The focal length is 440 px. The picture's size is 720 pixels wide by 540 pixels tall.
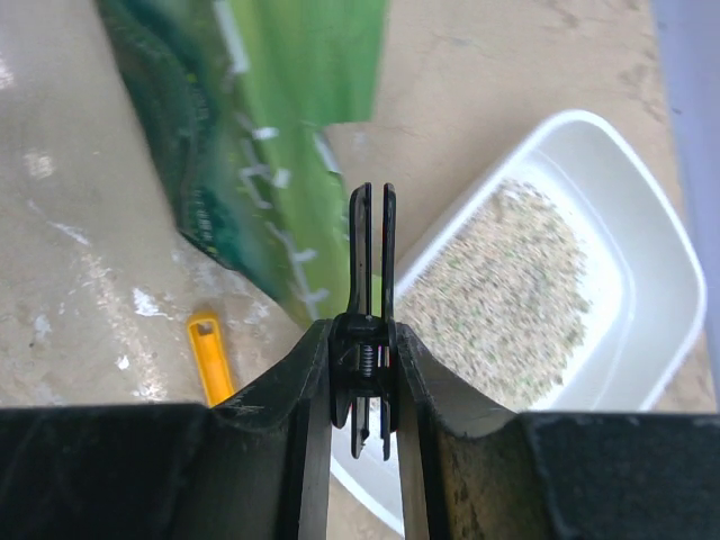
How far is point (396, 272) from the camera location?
0.355 meters

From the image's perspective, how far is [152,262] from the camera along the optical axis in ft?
1.086

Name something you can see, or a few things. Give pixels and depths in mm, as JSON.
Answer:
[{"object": "litter", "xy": [506, 293], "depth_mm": 419}]

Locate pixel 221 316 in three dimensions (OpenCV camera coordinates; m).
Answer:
(-0.118, 0.032, 0.352)

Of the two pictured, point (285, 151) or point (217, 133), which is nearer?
point (285, 151)

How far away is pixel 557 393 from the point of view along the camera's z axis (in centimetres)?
47.1

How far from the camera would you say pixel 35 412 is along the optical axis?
0.034 metres

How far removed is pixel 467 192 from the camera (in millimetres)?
373

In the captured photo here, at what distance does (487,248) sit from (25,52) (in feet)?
1.247

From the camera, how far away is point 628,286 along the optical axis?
473mm

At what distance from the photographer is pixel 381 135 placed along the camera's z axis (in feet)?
1.238

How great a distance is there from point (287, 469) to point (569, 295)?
0.451 m

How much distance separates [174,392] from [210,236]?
7.17 inches

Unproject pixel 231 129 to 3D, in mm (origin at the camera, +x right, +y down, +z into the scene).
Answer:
(-59, -63, 188)

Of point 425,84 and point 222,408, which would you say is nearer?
point 222,408

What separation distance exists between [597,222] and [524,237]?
87 millimetres

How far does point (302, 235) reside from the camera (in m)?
0.172

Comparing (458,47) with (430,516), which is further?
(458,47)
